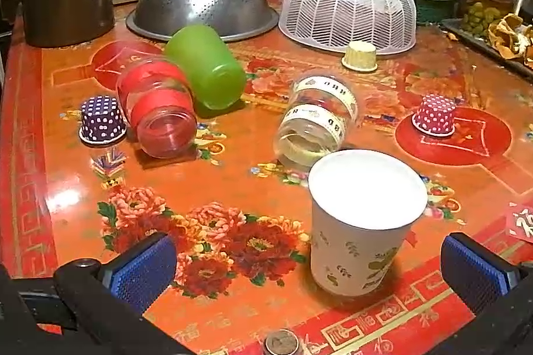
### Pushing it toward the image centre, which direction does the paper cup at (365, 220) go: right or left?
Left

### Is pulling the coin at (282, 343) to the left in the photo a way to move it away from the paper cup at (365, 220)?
Yes

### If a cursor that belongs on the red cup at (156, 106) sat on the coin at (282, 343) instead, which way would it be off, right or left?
Right

